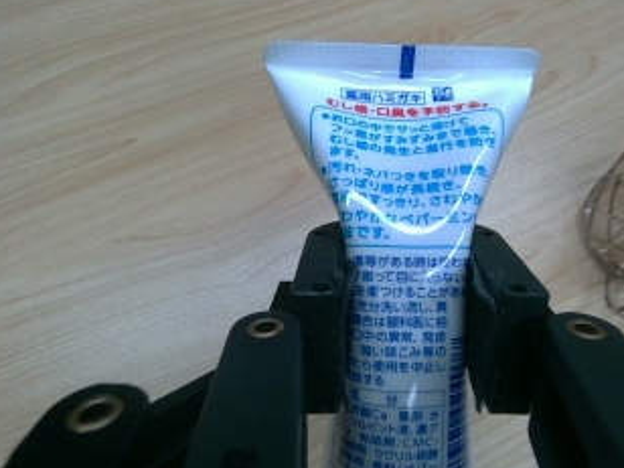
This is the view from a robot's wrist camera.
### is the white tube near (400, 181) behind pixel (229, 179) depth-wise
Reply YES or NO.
NO.

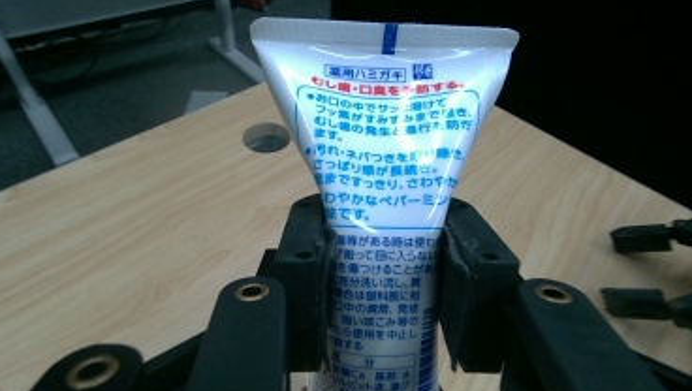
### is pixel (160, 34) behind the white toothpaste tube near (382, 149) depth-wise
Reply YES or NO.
YES.

